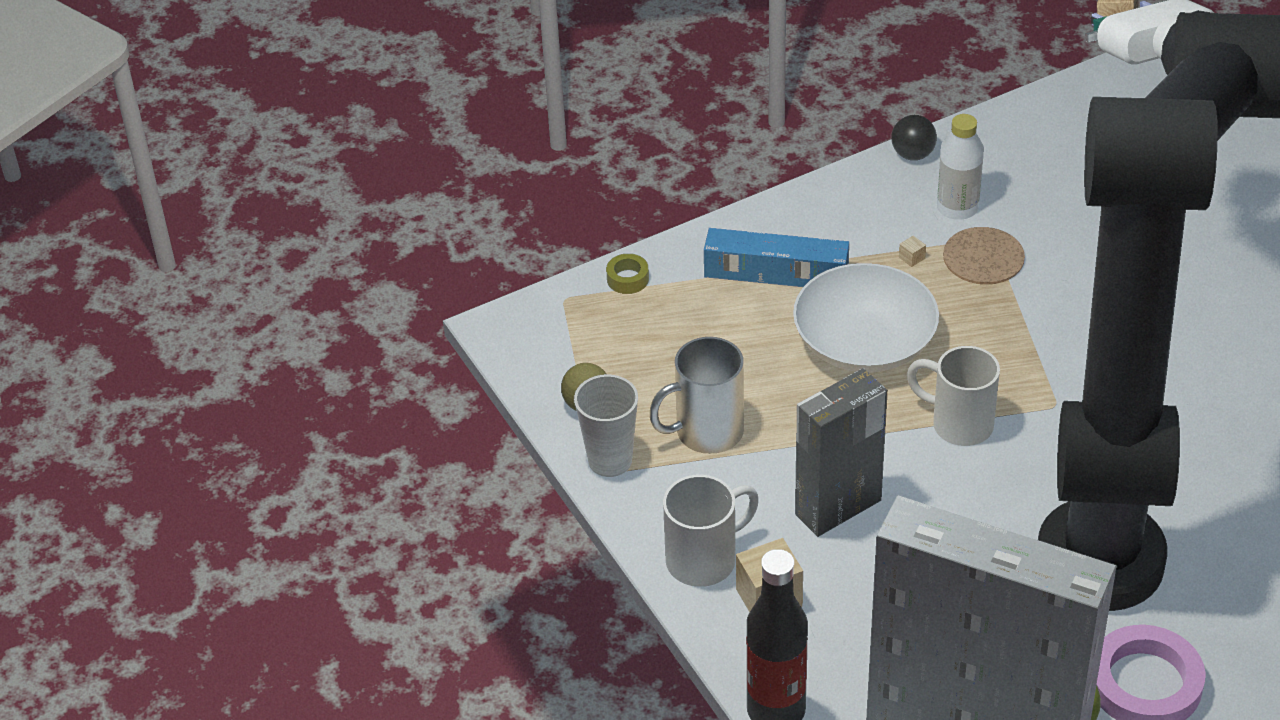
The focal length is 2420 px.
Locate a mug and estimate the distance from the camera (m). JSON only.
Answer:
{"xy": [705, 396], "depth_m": 2.629}

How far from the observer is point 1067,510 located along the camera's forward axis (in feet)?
8.447

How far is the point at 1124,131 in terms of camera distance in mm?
2233

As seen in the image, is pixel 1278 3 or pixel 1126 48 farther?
pixel 1278 3

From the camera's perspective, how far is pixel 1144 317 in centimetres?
232.0

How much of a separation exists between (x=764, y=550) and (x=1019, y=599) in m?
0.406

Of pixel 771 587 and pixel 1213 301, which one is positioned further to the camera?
pixel 1213 301

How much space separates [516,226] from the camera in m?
4.029

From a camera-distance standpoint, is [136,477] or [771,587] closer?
[771,587]

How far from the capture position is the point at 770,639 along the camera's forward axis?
2.329 metres

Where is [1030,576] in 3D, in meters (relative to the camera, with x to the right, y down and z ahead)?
(0.349, 0.193, 2.160)

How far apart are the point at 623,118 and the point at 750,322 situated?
1437 millimetres

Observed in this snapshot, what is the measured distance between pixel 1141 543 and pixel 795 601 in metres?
0.424

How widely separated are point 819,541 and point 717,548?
135mm

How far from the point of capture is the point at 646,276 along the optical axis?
2.876 metres

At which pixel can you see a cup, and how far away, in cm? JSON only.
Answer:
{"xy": [607, 422], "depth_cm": 259.7}

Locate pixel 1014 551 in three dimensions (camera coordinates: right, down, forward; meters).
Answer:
(0.337, 0.173, 2.181)

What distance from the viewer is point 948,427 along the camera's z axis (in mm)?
2678

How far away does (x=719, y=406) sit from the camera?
2.641 m
